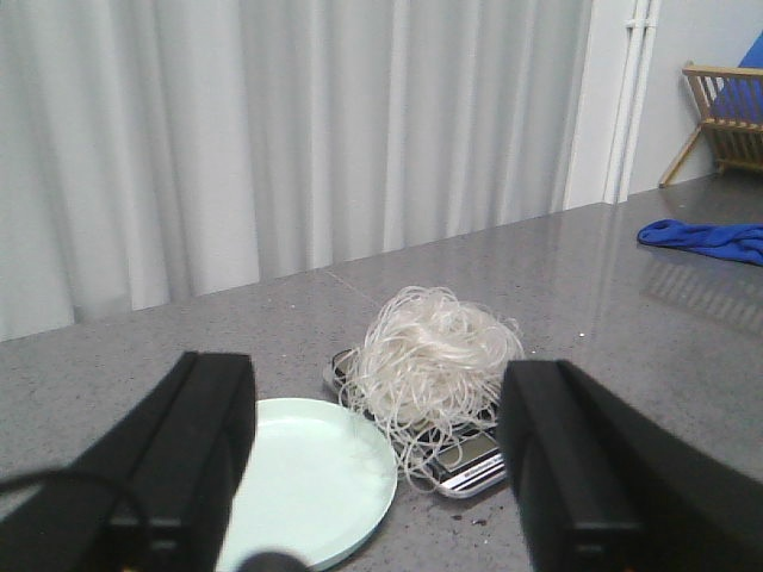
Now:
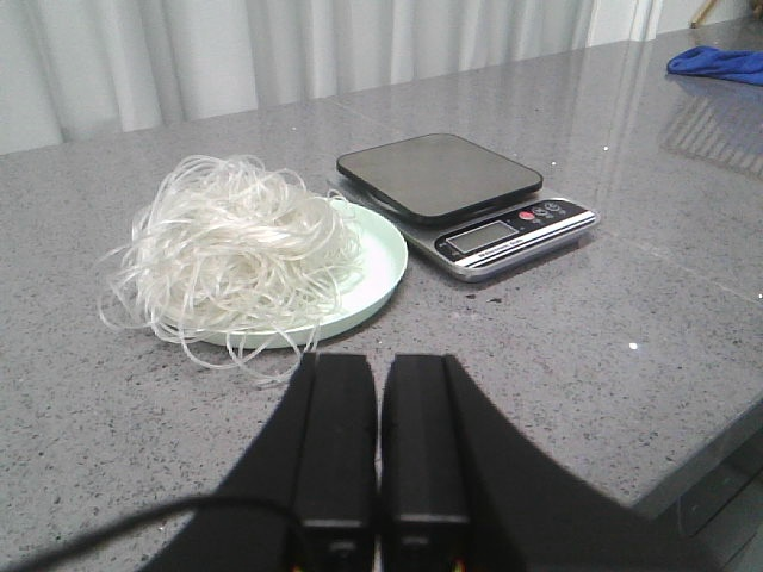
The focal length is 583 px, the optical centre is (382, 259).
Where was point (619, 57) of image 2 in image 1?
[594, 224]
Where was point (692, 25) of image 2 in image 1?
[660, 186]
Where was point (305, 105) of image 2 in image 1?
[303, 278]
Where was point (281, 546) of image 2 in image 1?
on the gripper
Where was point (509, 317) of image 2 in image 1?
[494, 544]
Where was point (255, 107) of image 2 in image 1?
[257, 280]
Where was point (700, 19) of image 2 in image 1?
[668, 180]
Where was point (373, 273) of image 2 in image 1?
[365, 491]
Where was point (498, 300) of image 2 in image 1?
[483, 523]
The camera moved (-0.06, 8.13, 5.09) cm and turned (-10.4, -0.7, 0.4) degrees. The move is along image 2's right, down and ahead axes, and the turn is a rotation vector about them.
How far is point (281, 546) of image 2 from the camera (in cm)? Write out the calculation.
Match in image 1: it moves with the camera, so can't triangulate
Estimated depth ≈ 6.5 cm
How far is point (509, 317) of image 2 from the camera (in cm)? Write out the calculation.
Match in image 1: (494, 544)
Lens distortion: small
Corrected for the turn = (494, 544) rotated by (10.4, 0.7, -0.4) degrees = (495, 422)
Shift in y = 422 - 317 = 105 px
Pixels from centre = 422 - 259 = 163 px
Depth = (focal length × move down - pixels from centre × move ahead) / shift = (583 × 8.13 - 163 × 5.09) / 105 = (4739.79 - 829.67) / 105 = 3910.12 / 105 = 37.2 cm
